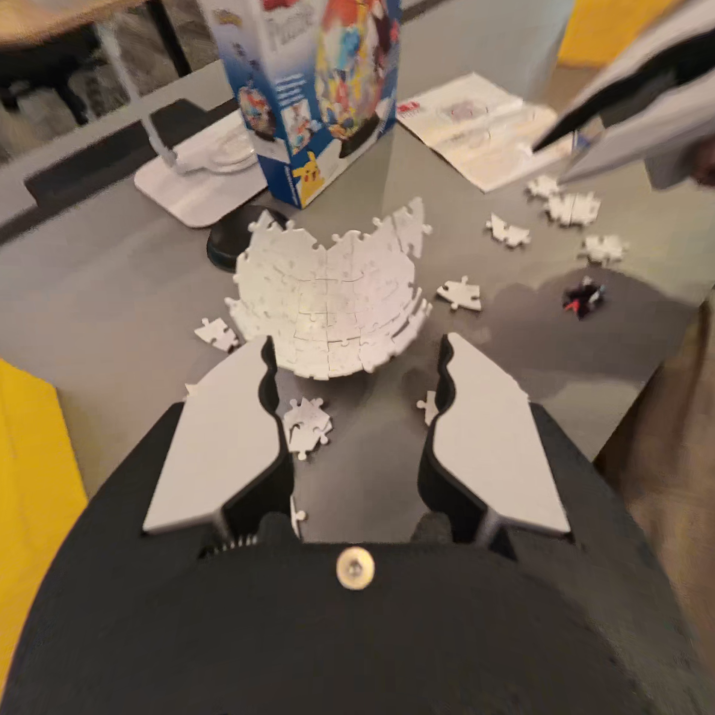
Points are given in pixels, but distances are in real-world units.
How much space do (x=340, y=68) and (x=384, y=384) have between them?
29.6cm

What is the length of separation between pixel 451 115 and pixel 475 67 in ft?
0.43

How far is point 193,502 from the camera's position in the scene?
62mm

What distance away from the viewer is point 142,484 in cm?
6.6

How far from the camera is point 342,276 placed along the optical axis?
23.2cm

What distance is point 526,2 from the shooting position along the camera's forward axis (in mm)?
525

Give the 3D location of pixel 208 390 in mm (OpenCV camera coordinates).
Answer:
(-45, 10, 92)

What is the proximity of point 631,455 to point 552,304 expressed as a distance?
0.13 meters

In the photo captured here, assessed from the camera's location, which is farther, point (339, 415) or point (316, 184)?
point (316, 184)

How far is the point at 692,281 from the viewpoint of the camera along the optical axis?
25.0 cm

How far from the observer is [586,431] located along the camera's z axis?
0.20m

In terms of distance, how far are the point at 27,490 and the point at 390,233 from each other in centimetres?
27.7

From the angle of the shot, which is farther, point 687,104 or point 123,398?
point 123,398

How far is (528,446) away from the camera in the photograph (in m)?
0.07

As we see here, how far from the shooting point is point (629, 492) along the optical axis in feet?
0.71

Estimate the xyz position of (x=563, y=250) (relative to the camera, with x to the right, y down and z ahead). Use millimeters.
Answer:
(188, -98, 277)

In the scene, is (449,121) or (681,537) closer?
(681,537)

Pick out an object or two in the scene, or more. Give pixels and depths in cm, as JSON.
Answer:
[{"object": "half-built puzzle ball", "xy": [328, 302], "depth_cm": 23.2}]
